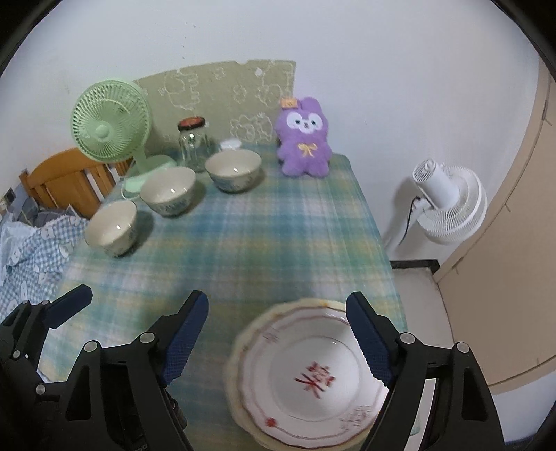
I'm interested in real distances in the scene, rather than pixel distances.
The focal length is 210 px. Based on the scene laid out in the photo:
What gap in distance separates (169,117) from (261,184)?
1.243ft

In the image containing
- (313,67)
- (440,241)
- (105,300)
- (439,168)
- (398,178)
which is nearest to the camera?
(105,300)

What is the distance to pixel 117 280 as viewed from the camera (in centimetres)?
31.5

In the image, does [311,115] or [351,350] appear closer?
[351,350]

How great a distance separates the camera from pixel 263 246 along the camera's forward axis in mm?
377

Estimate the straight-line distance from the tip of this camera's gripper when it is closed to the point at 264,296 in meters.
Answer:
0.194

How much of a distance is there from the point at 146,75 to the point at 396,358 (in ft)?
2.450

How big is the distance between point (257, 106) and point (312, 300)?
523 mm

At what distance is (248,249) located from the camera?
1.222ft

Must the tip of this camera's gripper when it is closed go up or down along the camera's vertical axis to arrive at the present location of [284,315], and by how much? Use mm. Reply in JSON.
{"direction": "down", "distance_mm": 61}

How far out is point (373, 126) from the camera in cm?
54.2

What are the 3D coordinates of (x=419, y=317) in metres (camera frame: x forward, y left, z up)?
(0.978, -0.832, -0.465)

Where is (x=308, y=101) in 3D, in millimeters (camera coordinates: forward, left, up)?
(479, -86, 362)

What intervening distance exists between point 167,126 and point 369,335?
714 mm

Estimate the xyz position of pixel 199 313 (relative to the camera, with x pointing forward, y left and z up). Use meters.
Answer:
(0.102, 0.040, -0.039)

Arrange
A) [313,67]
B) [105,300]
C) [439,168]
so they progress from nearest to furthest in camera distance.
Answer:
1. [105,300]
2. [313,67]
3. [439,168]

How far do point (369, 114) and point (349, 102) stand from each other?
0.241 ft

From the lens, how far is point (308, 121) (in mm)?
468

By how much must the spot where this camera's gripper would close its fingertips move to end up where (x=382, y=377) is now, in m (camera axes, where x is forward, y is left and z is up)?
(-0.065, -0.041, -0.019)

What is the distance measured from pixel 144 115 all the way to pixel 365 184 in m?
0.714

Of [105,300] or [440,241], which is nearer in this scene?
[105,300]

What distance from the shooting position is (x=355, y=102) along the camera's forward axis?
491 millimetres

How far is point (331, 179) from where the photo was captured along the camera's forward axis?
519 mm

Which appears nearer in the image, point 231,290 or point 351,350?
point 351,350

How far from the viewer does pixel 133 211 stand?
1.119 ft

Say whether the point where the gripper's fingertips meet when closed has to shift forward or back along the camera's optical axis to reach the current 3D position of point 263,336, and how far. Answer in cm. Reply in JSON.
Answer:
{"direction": "forward", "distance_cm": 11.0}

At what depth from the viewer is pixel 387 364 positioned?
0.063 meters
